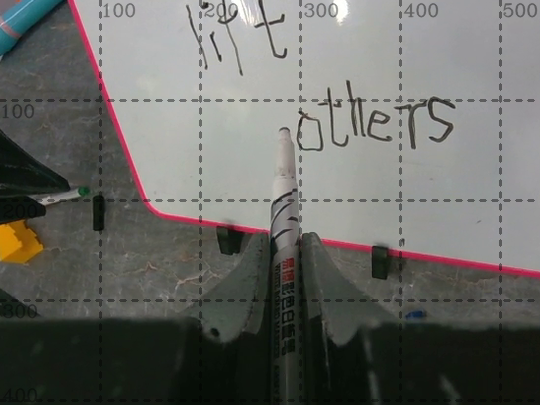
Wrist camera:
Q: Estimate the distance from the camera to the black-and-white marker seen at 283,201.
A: 5.6 inches
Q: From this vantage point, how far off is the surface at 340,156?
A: 12.7 inches
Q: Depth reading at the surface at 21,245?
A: 20.9 inches
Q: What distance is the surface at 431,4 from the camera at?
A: 9.4 inches
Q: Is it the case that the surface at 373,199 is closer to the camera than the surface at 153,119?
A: Yes
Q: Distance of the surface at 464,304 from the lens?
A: 13.5 inches
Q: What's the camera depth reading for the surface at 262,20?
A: 11.5 inches
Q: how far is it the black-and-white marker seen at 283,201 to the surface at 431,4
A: 6.9 inches
